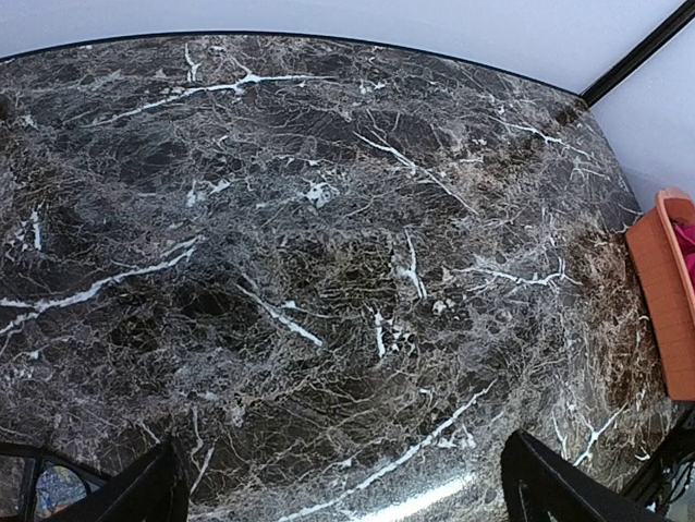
<question>What depth does the camera see pixel x=632, y=87 at (cm)? A rough figure will do.</question>
<answer>63</answer>
<question>Quick one: depth of pixel x=388, y=434 (cm)? A rough figure will do.</question>
<answer>29</answer>
<question>Please compute the straight-line distance between pixel x=632, y=87 and pixel x=388, y=434. [cm] A rough figure will do.</question>
<answer>91</answer>
<question>How far would I have to move to get from pixel x=93, y=27 to pixel x=572, y=216 in a straight line (cm)? A rough figure will do.</question>
<answer>71</answer>
<question>Please tell me the depth of pixel x=93, y=27 as seen from the camera. [cm] A rough figure will do.</question>
<answer>33</answer>
